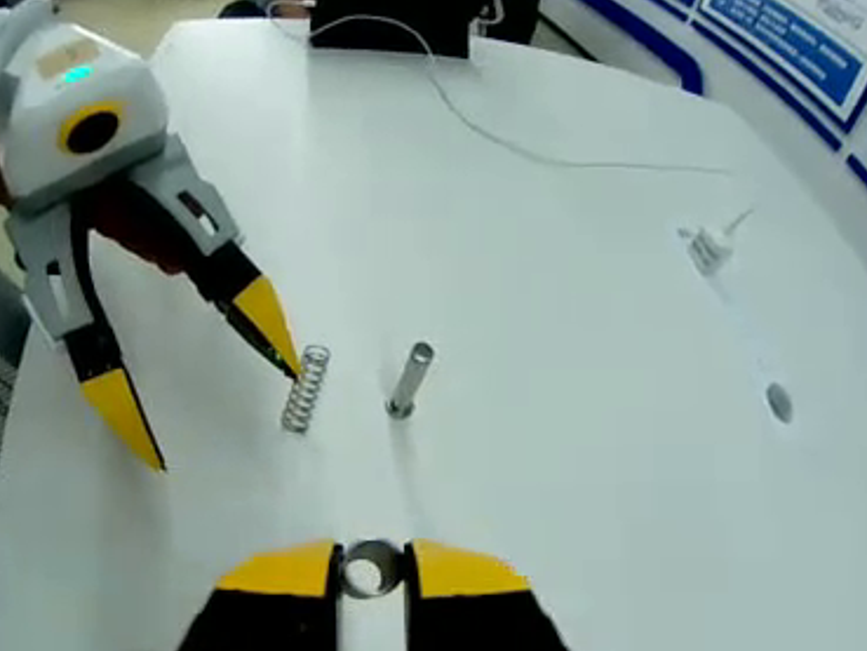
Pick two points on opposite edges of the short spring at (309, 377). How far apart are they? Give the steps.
Actual size: about 5.3 cm
Edges: (292, 432), (319, 346)
Size in the image = sqrt((319 - 292)^2 + (432 - 346)^2) = 90 px
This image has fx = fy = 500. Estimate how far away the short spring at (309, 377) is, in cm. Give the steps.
Depth = focal length * actual size / size in the image = 500 * 5.3 / 90 = 29.4 cm
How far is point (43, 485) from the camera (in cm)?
21.7
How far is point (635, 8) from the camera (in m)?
2.442
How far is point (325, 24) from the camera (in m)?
0.580
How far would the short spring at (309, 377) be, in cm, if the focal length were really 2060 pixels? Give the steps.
Depth = focal length * actual size / size in the image = 2060 * 5.3 / 90 = 121.3 cm
